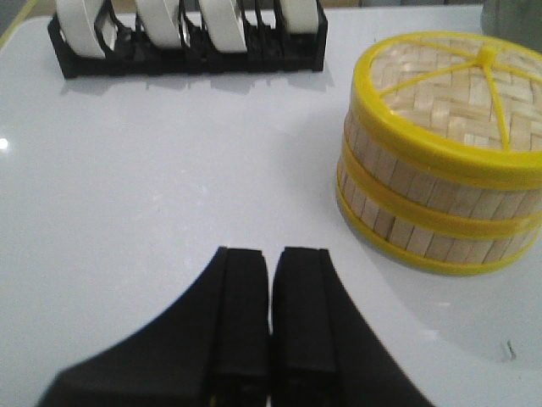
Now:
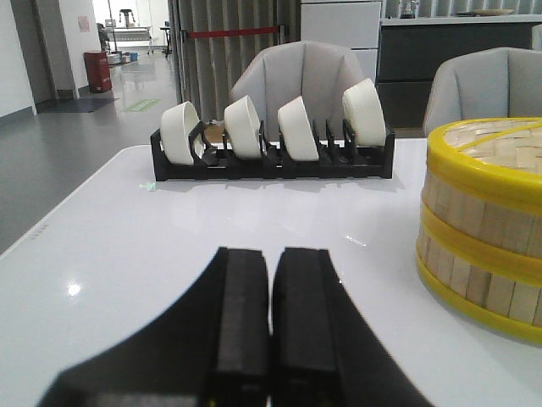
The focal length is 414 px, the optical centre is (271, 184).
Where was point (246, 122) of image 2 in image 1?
[161, 7]
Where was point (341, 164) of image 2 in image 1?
[271, 56]
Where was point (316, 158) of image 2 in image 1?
[244, 49]
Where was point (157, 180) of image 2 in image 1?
[66, 77]
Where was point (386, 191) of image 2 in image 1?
[316, 90]
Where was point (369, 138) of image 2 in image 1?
[301, 26]
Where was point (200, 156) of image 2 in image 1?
[111, 46]
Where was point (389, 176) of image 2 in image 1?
[321, 69]
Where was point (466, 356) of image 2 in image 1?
[366, 286]
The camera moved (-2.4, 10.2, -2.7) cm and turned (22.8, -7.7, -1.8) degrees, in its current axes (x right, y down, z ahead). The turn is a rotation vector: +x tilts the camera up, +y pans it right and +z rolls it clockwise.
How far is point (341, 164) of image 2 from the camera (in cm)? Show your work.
In image 1: (271, 56)
Lens distortion: small
Corrected for the turn = (271, 56) rotated by (-22.8, 7.7, 1.8) degrees = (328, 226)
Shift in y = 226 - 164 = 62 px
Pixels from centre = 226 - 184 = 42 px
Depth = (focal length * move down - pixels from centre * move ahead) / shift = (414 * 10.2 - 42 * (-2.7)) / 62 = (4222.8 - (-113.4)) / 62 = 4336.2 / 62 = 69.9 cm
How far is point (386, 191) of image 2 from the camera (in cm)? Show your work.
In image 1: (316, 90)
Lens distortion: small
Corrected for the turn = (316, 90) rotated by (-22.8, 7.7, 1.8) degrees = (374, 259)
Shift in y = 259 - 191 = 68 px
Pixels from centre = 259 - 184 = 75 px
Depth = (focal length * move down - pixels from centre * move ahead) / shift = (414 * 10.2 - 75 * (-2.7)) / 68 = (4222.8 - (-202.5)) / 68 = 4425.3 / 68 = 65.1 cm
